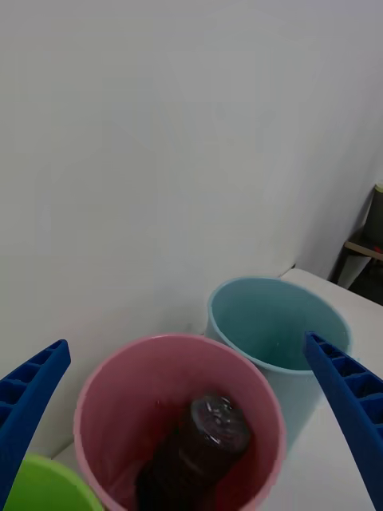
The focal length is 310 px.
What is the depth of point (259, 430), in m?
0.278
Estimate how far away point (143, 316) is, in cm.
46.8
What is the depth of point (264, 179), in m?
0.574
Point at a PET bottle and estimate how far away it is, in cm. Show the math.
Location: (199, 448)
Endpoints: (164, 439), (219, 481)
Apparent span = √((219 − 164)² + (481 − 439)²) = 69 px
Actual span ≈ 6.7 cm
Depth = focal length × actual span ÷ apparent span = 310 × 6.7 ÷ 69 = 30.1 cm
